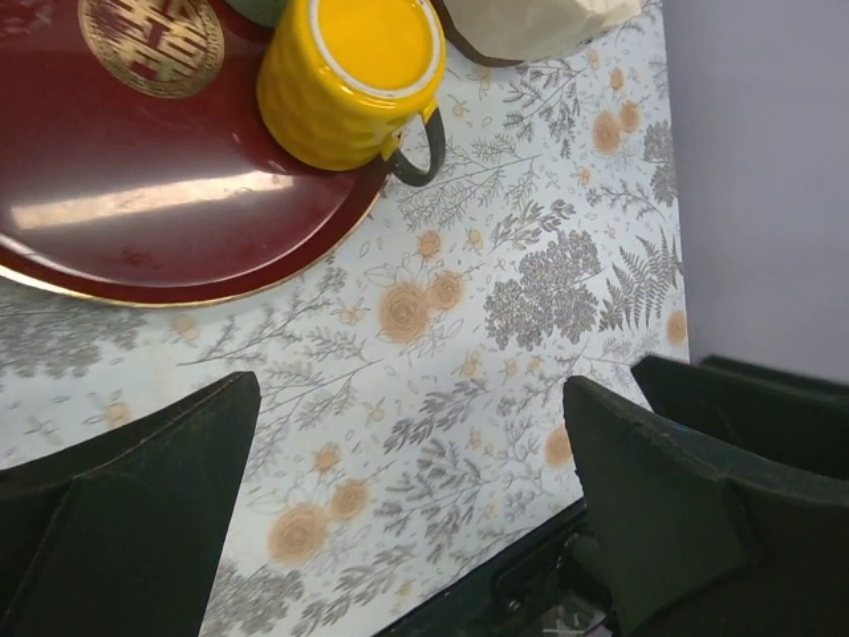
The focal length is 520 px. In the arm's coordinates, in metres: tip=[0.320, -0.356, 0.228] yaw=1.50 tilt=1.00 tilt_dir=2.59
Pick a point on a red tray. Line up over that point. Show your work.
Red tray: at (151, 193)
Going straight down, the gripper lands at: (216, 340)
Error right in the picture ≈ -0.036 m
Error up in the picture ≈ 0.085 m
Picture right, in the arm's axes = (cos(yaw), sin(yaw)) = (cos(1.50), sin(1.50)) = (0.071, 0.997)
Picture up, in the arm's axes = (-sin(yaw), cos(yaw)) = (-0.997, 0.071)
Move = error right × picture right + error up × picture up = -0.036 × (0.071, 0.997) + 0.085 × (-0.997, 0.071) = (-0.087, -0.030) m
Target = tip + move = (0.320, -0.356) + (-0.087, -0.030) = (0.233, -0.386) m
Distance to move = √((-0.087)² + (-0.030)²) = 0.092 m
Lined up before the move (within 0.02 m)? 0.092 ≥ 0.02, so no
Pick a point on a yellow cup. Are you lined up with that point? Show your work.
Yellow cup: at (352, 69)
Going straight down, the gripper lands at: (216, 340)
Error right in the picture ≈ 0.037 m
Error up in the picture ≈ 0.135 m
Picture right, in the arm's axes = (cos(yaw), sin(yaw)) = (cos(1.50), sin(1.50)) = (0.071, 0.997)
Picture up, in the arm's axes = (-sin(yaw), cos(yaw)) = (-0.997, 0.071)
Move = error right × picture right + error up × picture up = 0.037 × (0.071, 0.997) + 0.135 × (-0.997, 0.071) = (-0.132, 0.046) m
Target = tip + move = (0.320, -0.356) + (-0.132, 0.046) = (0.188, -0.310) m
Distance to move = √((-0.132)² + 0.046²) = 0.140 m
Lined up (within 0.02 m)? 0.140 ≥ 0.02, so no
